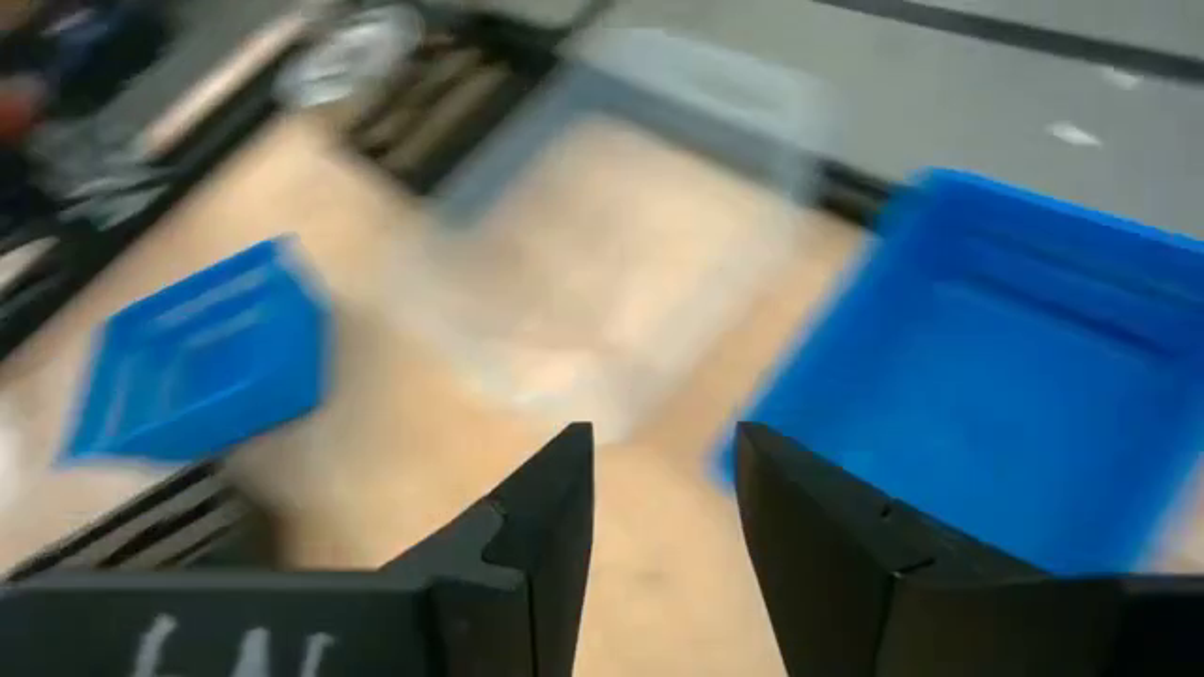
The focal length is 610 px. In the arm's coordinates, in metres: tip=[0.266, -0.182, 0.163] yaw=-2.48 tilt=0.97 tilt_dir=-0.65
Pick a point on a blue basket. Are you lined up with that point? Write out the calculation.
Blue basket: pixel (211, 350)
Going straight down, the gripper lands at: (776, 598)
Error right in the picture ≈ -0.374 m
Error up in the picture ≈ 0.187 m
Picture right, in the arm's axes = (cos(yaw), sin(yaw)) = (cos(-2.48), sin(-2.48)) = (-0.789, -0.614)
Picture up, in the arm's axes = (-sin(yaw), cos(yaw)) = (0.614, -0.789)
Move = error right · picture right + error up · picture up = -0.374 · (-0.789, -0.614) + 0.187 · (0.614, -0.789) = (0.410, 0.082) m
New position = tip + move = (0.266, -0.182) + (0.410, 0.082) = (0.676, -0.100) m
Distance to move = √(0.410² + 0.082²) = 0.418 m
Lined up (within 0.02 m)? 0.418 ≥ 0.02, so no
